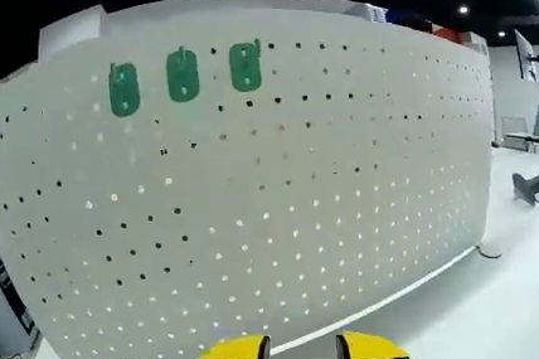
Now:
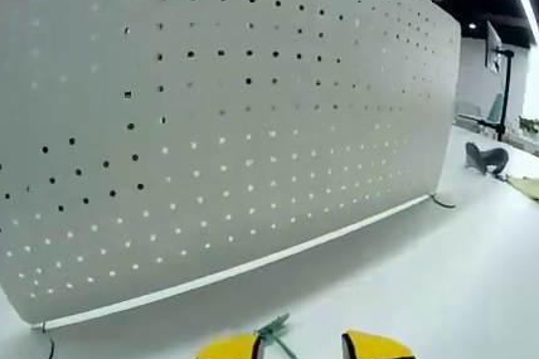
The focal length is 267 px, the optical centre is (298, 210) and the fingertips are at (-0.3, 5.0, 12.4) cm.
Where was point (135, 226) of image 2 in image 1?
[167, 303]
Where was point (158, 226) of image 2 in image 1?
[188, 302]
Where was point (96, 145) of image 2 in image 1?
[121, 236]
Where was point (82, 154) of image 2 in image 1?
[110, 243]
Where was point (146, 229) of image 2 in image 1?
[178, 305]
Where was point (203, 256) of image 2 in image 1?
[235, 327]
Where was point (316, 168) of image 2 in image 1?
[344, 239]
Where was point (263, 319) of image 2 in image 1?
out of view
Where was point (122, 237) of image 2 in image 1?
[157, 312]
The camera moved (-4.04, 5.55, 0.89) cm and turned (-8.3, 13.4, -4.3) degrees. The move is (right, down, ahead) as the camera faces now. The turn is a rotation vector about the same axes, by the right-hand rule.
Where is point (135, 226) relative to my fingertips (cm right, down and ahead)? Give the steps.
Same point in image 1: (167, 303)
Lens distortion: too large to triangulate
Depth ~ 20.5 cm
Right of the camera ~ -14.5 cm
Down from the camera ~ 1.4 cm
Offset = (right, down, depth) - fingertips = (-14.5, 1.4, 20.5) - (-0.3, 5.0, 12.4) = (-14.2, -3.6, 8.1) cm
Between the fingers? no
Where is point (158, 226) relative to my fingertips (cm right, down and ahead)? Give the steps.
Same point in image 1: (188, 302)
Lens distortion: too large to triangulate
Depth ~ 21.8 cm
Right of the camera ~ -12.7 cm
Down from the camera ~ 1.4 cm
Offset = (right, down, depth) - fingertips = (-12.7, 1.4, 21.8) - (-0.3, 5.0, 12.4) = (-12.4, -3.6, 9.4) cm
Between the fingers? no
